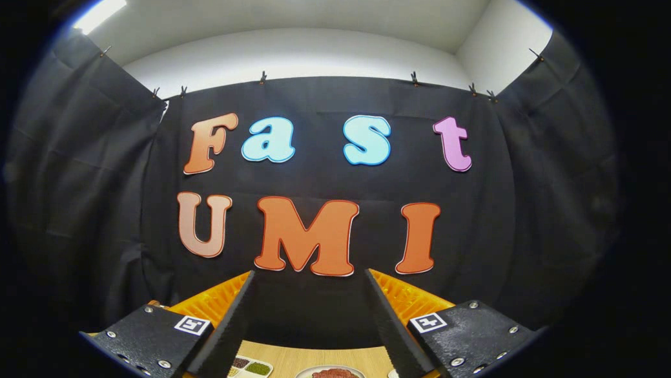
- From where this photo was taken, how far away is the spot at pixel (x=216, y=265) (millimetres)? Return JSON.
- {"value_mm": 702}
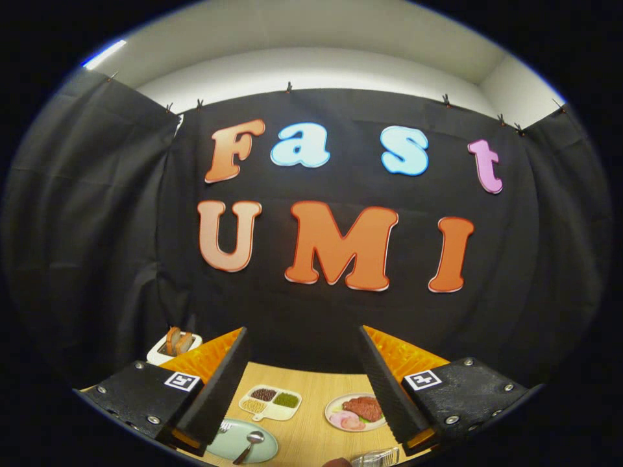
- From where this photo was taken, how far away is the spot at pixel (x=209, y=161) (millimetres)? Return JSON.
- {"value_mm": 826}
